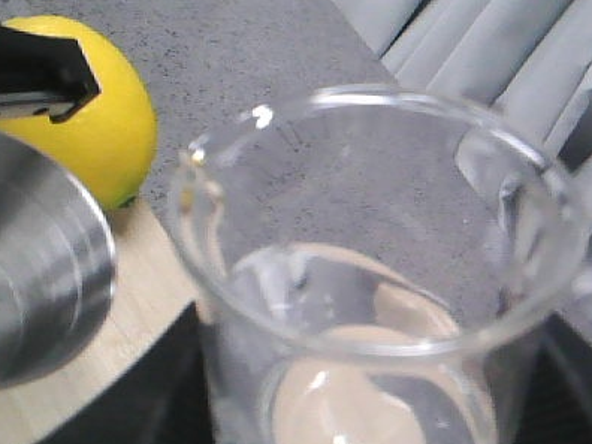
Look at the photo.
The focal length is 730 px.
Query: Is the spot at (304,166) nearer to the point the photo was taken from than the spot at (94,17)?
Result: Yes
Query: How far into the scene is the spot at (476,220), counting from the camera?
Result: 4.4in
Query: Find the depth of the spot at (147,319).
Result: 12.5in
